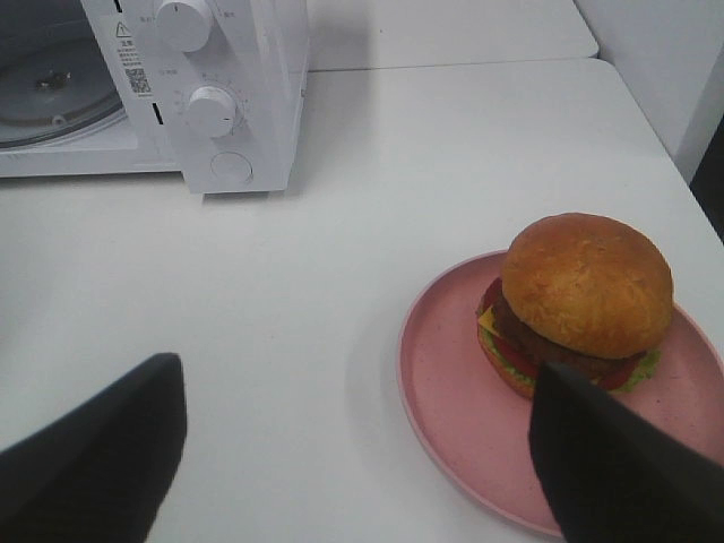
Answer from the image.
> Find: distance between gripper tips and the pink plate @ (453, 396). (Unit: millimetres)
262
